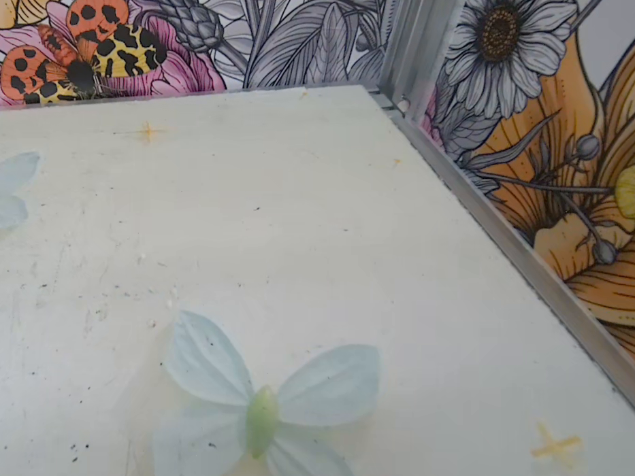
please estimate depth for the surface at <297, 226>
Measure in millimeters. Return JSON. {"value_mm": 294}
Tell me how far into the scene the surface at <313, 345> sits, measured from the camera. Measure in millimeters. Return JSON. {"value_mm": 237}
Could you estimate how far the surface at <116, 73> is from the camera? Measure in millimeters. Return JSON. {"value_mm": 390}
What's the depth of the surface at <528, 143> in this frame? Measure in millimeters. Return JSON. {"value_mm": 395}
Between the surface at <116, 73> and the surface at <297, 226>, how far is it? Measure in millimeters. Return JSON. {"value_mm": 237}
